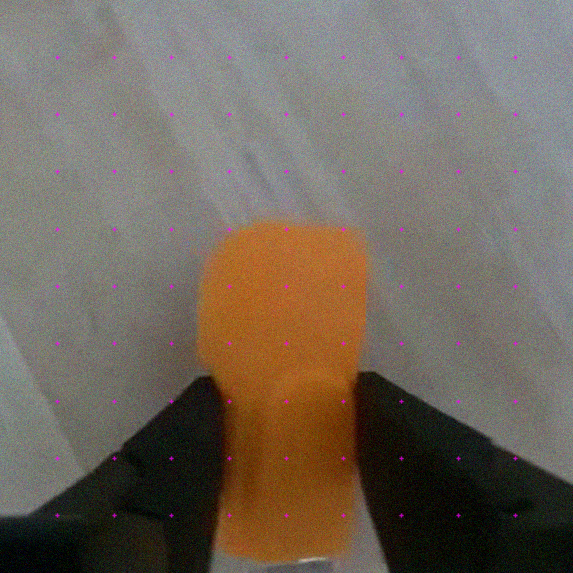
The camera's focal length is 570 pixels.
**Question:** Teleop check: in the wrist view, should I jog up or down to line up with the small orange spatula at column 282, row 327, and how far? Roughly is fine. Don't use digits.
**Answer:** up: two centimetres

